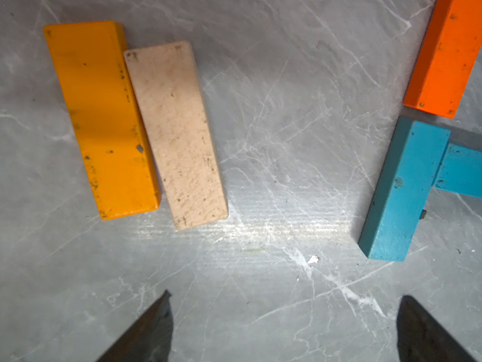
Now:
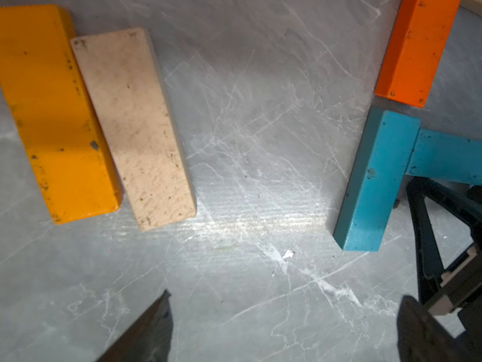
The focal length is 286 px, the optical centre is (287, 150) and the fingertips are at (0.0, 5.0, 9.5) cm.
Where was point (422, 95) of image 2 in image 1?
[452, 106]
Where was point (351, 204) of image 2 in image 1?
[378, 213]
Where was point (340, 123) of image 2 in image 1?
[368, 132]
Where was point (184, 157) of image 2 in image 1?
[219, 162]
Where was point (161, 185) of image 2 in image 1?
[197, 187]
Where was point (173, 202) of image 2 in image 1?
[207, 203]
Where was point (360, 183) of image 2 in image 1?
[387, 192]
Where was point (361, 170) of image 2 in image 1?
[389, 179]
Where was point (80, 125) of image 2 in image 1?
[128, 129]
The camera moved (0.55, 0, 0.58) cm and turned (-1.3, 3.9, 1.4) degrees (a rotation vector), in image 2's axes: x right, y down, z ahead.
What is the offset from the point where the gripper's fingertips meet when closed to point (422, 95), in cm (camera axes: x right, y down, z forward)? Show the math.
Match in image 1: (452, 106)
Lens distortion: small
Without the rotation = (452, 106) rotated by (1.3, -3.9, -1.4) degrees = (426, 97)
Parallax in x = 426 - 422 = 4 px, too small to triangulate
Depth by eye: about 17.3 cm
Right of the camera: about 8.2 cm
Down from the camera: about -3.1 cm
Offset = (right, down, depth) - fingertips = (8.2, -3.1, 17.3) - (0.0, 5.0, 9.5) = (8.2, -8.1, 7.8) cm
Between the fingers? no
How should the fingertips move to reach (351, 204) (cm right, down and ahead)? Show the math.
Match in image 1: (378, 213)
Lens distortion: small
Without the rotation = (378, 213) rotated by (1.3, -3.9, -1.4) degrees = (358, 203)
Parallax in x = 358 - 351 = 7 px, too small to triangulate
Depth by eye: about 18.5 cm
Right of the camera: about 4.2 cm
Down from the camera: about 3.2 cm
Offset = (right, down, depth) - fingertips = (4.2, 3.2, 18.5) - (0.0, 5.0, 9.5) = (4.2, -1.8, 9.0) cm
Between the fingers? no
